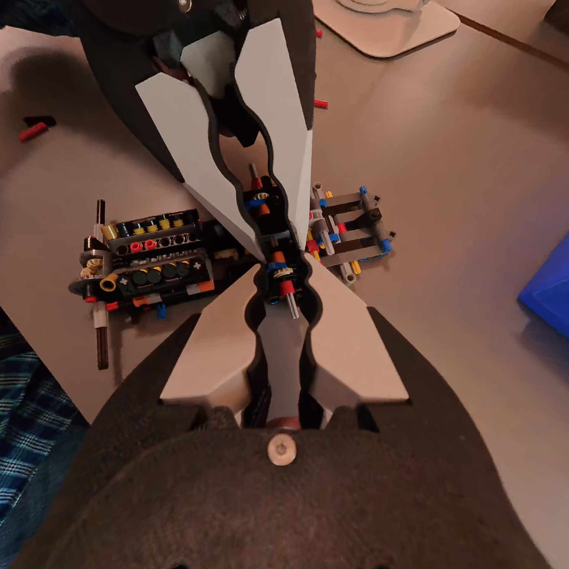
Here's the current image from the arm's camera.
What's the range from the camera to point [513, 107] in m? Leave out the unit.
0.259
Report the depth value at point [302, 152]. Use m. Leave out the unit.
0.117
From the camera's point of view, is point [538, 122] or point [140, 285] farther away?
point [538, 122]
